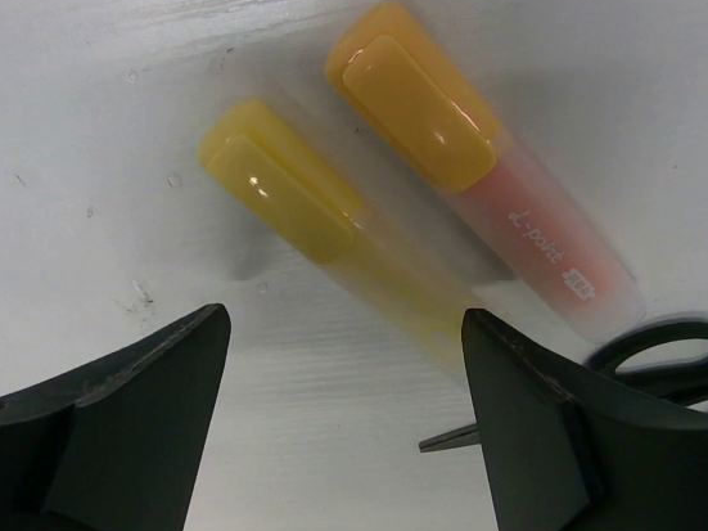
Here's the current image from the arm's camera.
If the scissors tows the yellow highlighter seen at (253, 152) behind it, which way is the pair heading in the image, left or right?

right

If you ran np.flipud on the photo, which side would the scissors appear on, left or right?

right

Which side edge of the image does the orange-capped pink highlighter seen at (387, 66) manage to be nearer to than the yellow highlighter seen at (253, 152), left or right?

right

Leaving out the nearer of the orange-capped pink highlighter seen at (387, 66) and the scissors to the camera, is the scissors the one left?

yes

